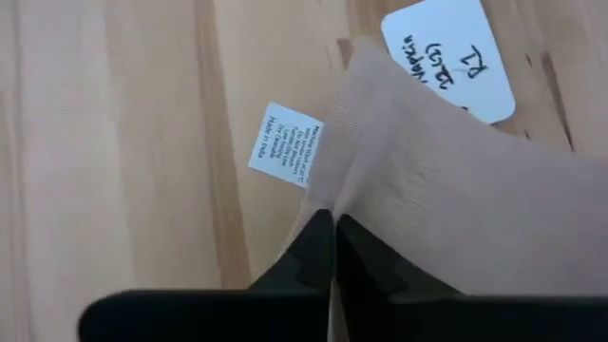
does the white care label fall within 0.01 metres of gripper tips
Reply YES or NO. NO.
